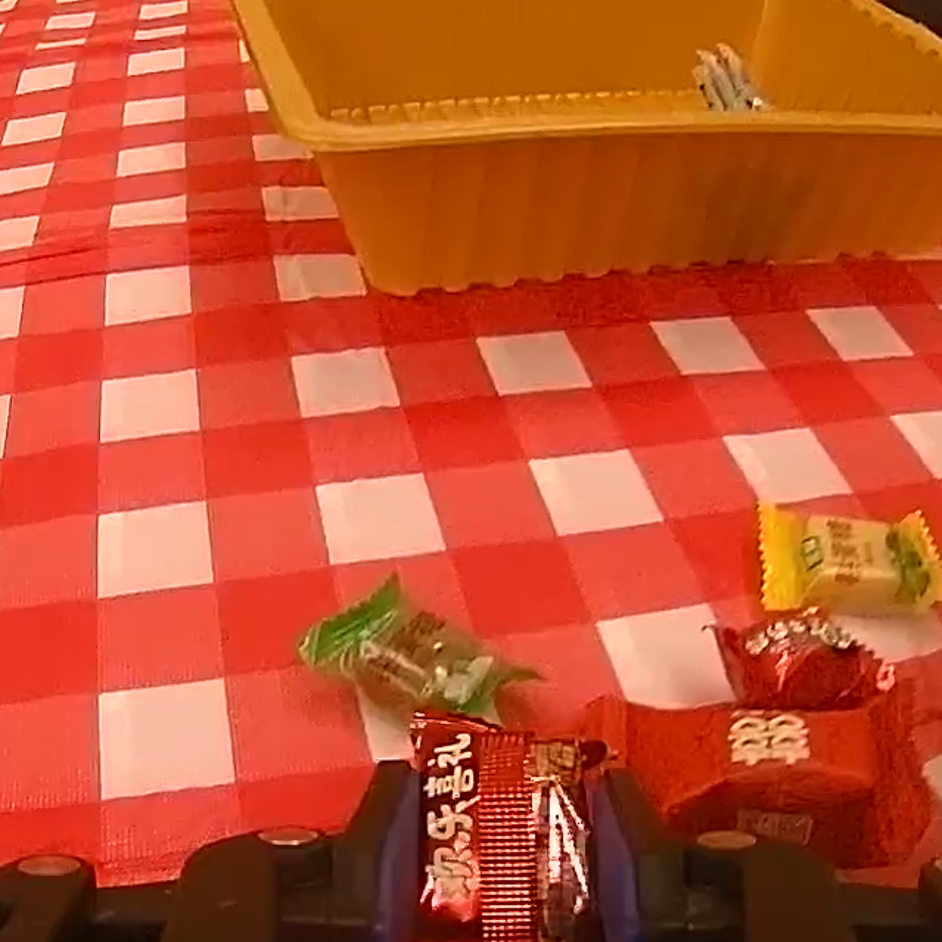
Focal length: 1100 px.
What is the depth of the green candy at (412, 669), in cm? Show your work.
True size: about 2.2 cm
Edges: (386, 708), (445, 620)
Apparent size = sqrt((445 - 386)^2 + (708 - 620)^2) = 106 px
Distance = focal length * true size / apparent size = 1100 * 2.2 / 106 = 22.8 cm
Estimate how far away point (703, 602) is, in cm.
25.4
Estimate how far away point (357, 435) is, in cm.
28.9
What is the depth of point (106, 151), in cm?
41.3
